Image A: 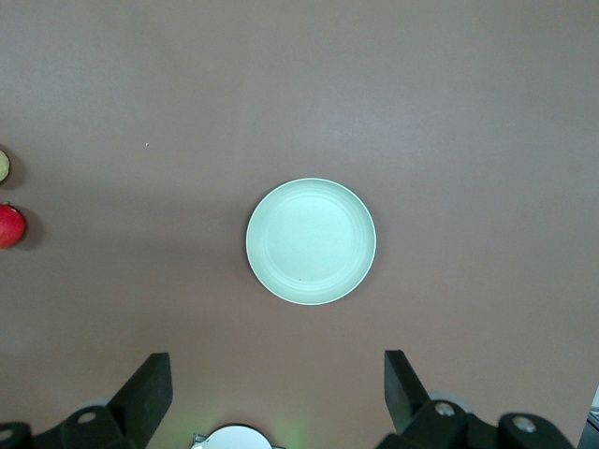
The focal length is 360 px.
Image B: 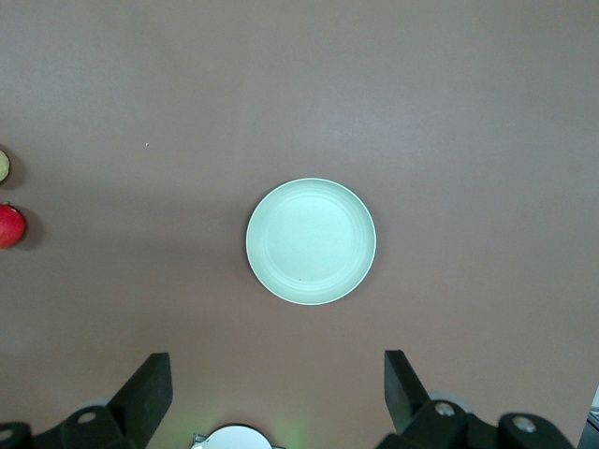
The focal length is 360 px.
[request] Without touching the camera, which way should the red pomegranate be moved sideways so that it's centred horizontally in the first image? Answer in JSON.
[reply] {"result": "right"}
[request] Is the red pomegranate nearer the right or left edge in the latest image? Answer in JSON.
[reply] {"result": "left"}
